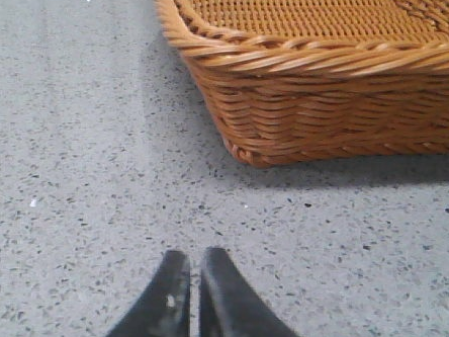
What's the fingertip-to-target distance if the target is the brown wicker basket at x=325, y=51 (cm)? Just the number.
10.1
